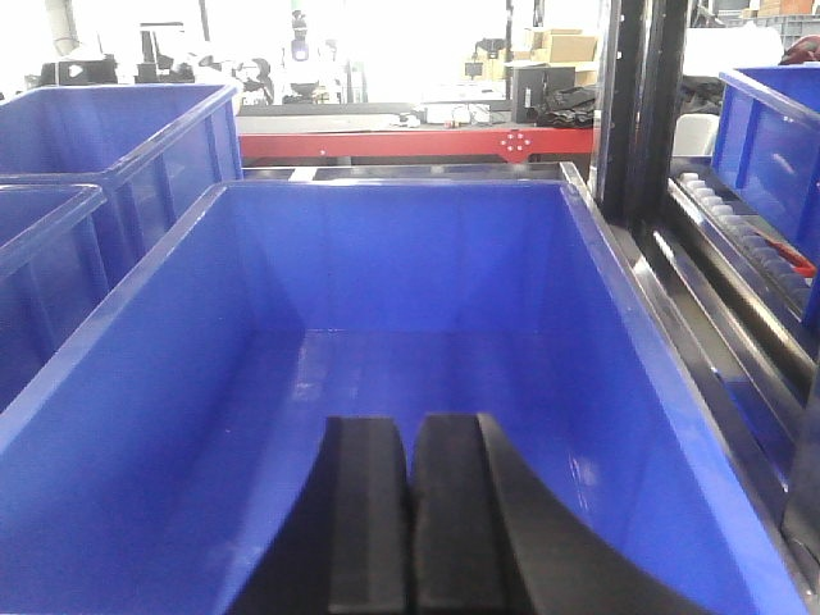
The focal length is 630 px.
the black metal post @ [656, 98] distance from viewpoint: 89.6 cm
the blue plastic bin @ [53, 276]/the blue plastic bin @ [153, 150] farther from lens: the blue plastic bin @ [153, 150]
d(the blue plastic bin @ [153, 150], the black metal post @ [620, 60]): 62.3 cm
